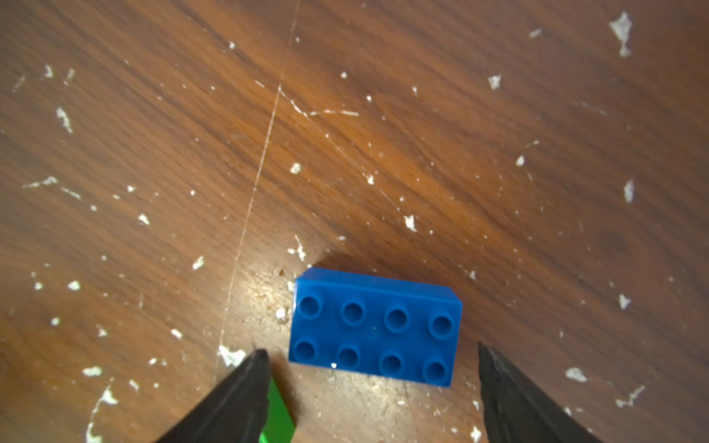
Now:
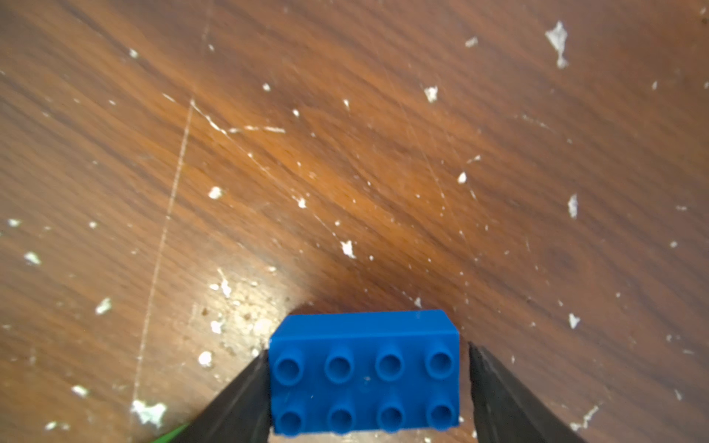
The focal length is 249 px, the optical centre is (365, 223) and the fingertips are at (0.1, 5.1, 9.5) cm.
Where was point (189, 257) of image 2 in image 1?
[271, 224]
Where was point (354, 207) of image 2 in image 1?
[417, 185]
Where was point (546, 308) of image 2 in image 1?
[596, 287]
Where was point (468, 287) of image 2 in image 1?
[521, 263]
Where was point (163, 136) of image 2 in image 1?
[253, 118]
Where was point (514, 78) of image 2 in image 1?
[576, 67]
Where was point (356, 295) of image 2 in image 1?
[415, 265]
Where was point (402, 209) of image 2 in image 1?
[461, 188]
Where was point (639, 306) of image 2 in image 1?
[692, 292]
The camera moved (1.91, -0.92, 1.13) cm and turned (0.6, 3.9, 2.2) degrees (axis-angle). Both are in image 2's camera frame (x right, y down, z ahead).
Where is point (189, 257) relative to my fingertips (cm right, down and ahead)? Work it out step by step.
Same point in image 1: (271, 224)
Lens distortion: small
With the camera's turn undone = (271, 224) rotated by (-0.6, -3.9, -2.2) degrees = (251, 231)
Disparity in x = 251 − 189 = 62 px
Pixels from centre = 251 − 365 = -114 px
Depth = (focal length × move right − pixels from centre × move ahead) ÷ disparity = (249 × 1.91 − (-114) × 1.13) ÷ 62 = (475.59 − (-128.82)) ÷ 62 = 604.41 ÷ 62 = 9.7 cm
Right of the camera ≈ -7.0 cm
Down from the camera ≈ 1.2 cm
Offset = (right, down, depth) − fingertips = (-7.0, 1.2, 9.7) − (0.1, 5.1, 9.5) = (-7.1, -3.9, 0.2) cm
Between the fingers? no
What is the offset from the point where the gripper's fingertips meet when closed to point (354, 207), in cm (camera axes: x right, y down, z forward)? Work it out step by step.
Same point in image 1: (417, 185)
Lens distortion: small
With the camera's turn undone = (417, 185) rotated by (-0.6, -3.9, -2.2) degrees = (398, 186)
Disparity in x = 398 − 354 = 44 px
Pixels from centre = 398 − 365 = 33 px
Depth = (focal length × move right − pixels from centre × move ahead) ÷ disparity = (249 × 1.91 − 33 × 1.13) ÷ 44 = (475.59 − 37.29) ÷ 44 = 438.3 ÷ 44 = 10.0 cm
Right of the camera = (x − centre x) × depth ÷ focal length = (354 − 365) × 10.0 ÷ 249 = -0.4 cm
Down from the camera = (y − centre y) × depth ÷ focal length = (207 − 223) × 10.0 ÷ 249 = -0.6 cm
Offset = (right, down, depth) − fingertips = (-0.4, -0.6, 10.0) − (0.1, 5.1, 9.5) = (-0.5, -5.7, 0.5) cm
Between the fingers? no
